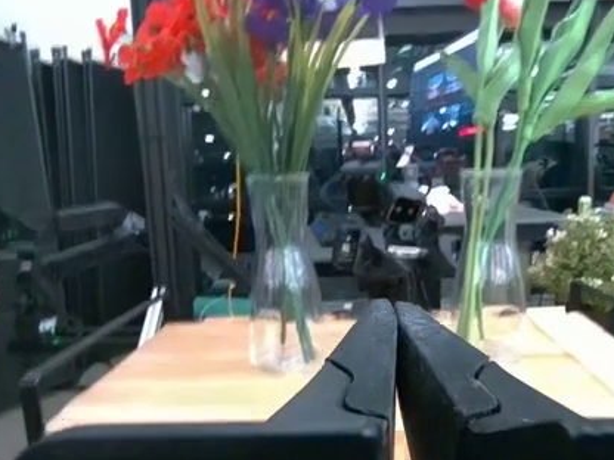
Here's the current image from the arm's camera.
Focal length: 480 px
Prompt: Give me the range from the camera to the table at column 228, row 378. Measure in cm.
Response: 34.6 centimetres

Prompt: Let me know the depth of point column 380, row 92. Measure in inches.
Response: 135.8 inches

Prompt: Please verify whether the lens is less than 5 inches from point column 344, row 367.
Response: Yes

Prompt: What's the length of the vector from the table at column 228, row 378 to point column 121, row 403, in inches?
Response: 2.7 inches

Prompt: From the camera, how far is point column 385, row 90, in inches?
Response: 135.2 inches

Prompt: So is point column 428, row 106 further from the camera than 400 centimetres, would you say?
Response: No

